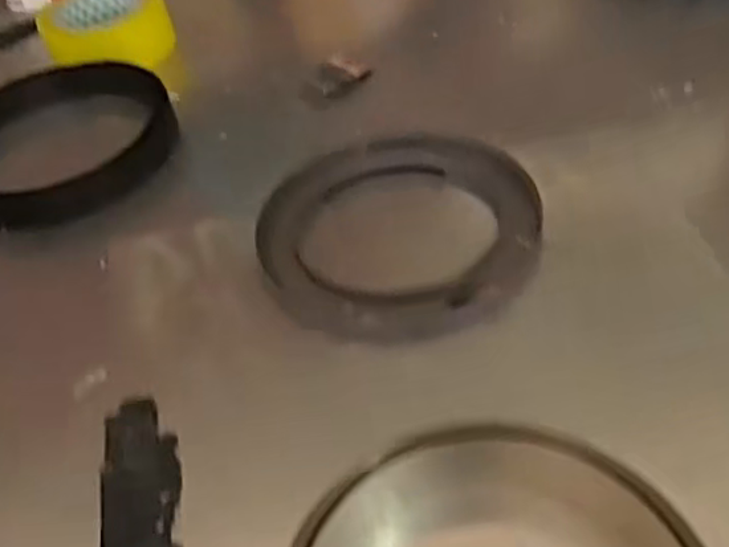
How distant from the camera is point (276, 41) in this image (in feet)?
3.534

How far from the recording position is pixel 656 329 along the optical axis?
1.457 ft

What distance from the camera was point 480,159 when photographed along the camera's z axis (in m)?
0.566

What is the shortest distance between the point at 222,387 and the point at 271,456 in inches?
2.07

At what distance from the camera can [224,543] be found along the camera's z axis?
39.4 cm

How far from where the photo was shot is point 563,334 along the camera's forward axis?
0.453 metres

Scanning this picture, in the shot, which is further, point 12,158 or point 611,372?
point 12,158

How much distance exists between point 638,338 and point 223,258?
26.3cm

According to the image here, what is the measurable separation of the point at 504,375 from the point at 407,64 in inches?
32.62

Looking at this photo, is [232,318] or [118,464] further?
[232,318]

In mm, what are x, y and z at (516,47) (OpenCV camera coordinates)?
(219, -326, 1159)

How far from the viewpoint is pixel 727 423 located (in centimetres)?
39.8

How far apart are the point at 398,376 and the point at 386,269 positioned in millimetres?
77

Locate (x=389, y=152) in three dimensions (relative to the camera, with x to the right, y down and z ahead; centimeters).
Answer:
(1.8, -8.7, 58.3)

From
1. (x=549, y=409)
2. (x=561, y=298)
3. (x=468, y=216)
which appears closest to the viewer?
(x=549, y=409)

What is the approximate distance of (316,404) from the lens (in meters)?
0.450

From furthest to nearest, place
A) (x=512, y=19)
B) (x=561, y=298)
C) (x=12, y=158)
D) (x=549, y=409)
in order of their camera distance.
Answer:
1. (x=512, y=19)
2. (x=12, y=158)
3. (x=561, y=298)
4. (x=549, y=409)

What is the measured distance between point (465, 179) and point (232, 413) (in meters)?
0.232

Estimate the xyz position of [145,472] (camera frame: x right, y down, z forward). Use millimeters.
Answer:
(-115, 105, 420)

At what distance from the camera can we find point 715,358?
42.6 cm

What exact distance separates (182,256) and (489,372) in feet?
0.723

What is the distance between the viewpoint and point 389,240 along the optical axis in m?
0.522
